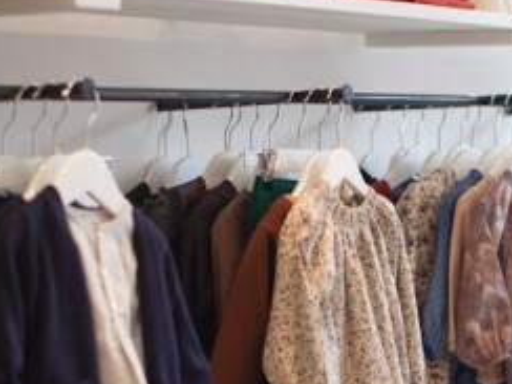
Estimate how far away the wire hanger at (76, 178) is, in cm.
201.0
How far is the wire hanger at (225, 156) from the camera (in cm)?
250.6
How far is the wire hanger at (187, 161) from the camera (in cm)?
250.6
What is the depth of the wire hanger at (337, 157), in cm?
241.4
